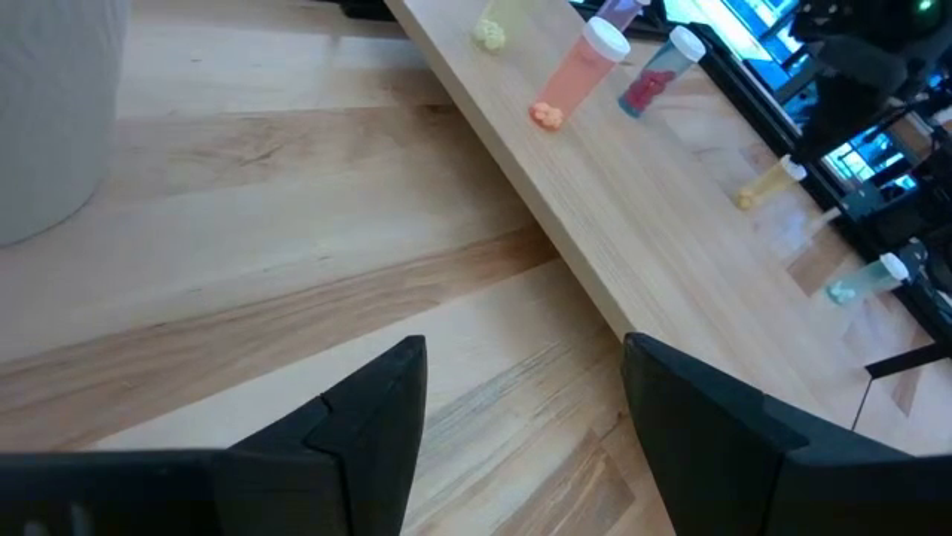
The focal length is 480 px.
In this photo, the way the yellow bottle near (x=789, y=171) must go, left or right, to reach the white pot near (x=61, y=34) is left.
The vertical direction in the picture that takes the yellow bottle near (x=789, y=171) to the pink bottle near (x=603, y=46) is up.
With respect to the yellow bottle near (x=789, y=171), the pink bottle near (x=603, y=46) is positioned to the left in the frame.
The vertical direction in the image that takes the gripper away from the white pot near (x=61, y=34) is down.
